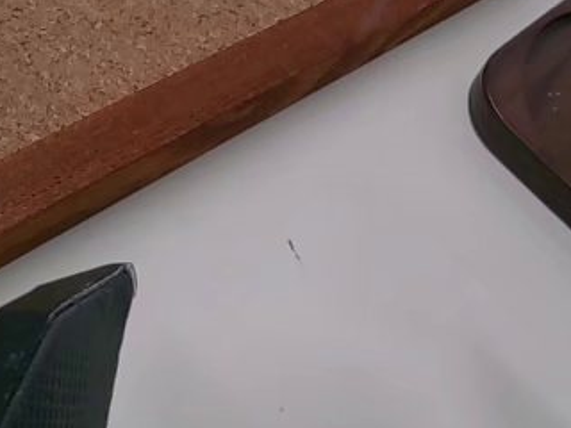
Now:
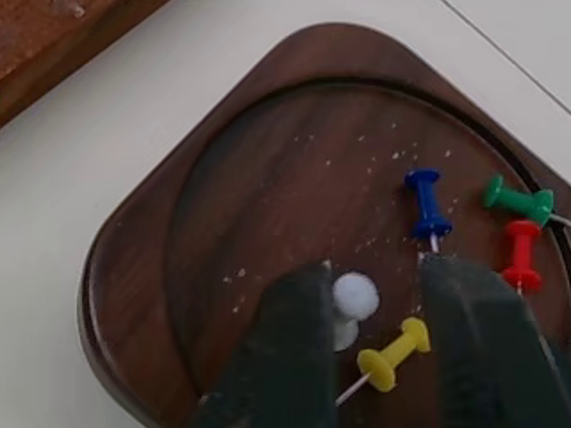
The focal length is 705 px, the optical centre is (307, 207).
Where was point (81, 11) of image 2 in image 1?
out of view
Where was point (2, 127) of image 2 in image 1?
[430, 27]
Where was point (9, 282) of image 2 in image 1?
[435, 96]
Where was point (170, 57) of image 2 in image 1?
[512, 10]
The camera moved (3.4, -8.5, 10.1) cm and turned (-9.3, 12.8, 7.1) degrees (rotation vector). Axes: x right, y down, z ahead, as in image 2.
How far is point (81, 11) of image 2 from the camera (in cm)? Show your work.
In image 1: out of view, so can't triangulate
Estimated depth ≈ 12.4 cm
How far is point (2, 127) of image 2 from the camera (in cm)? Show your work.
In image 1: (430, 27)
Lens distortion: small
Corrected for the turn = (430, 27) rotated by (9.3, -12.8, -7.1) degrees = (242, -104)
Disparity in x = 242 − 2 = 240 px
Pixels from centre = 242 − 307 = -65 px
Depth = (focal length × move right − pixels from centre × move ahead) / disparity = (705 × 3.4 − (-65) × 10.1) / 240 = (2397 − (-656.5)) / 240 = 3053.5 / 240 = 12.7 cm
